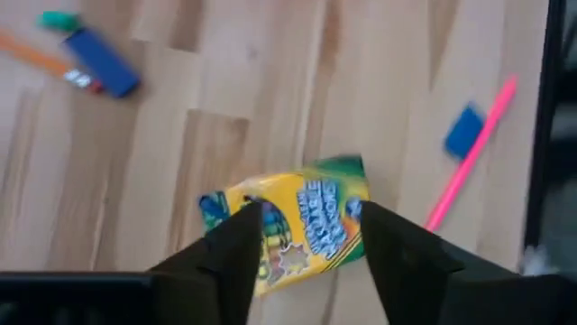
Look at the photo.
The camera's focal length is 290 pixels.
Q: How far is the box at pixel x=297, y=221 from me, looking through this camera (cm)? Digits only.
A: 19.5
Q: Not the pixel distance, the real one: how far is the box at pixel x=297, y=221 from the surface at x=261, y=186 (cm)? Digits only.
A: 3.4
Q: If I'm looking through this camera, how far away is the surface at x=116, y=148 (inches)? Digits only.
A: 7.7
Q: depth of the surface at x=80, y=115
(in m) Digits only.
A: 0.191
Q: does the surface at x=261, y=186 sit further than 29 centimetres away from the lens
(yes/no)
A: No.
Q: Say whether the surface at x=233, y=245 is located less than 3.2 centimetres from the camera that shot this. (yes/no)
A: No.
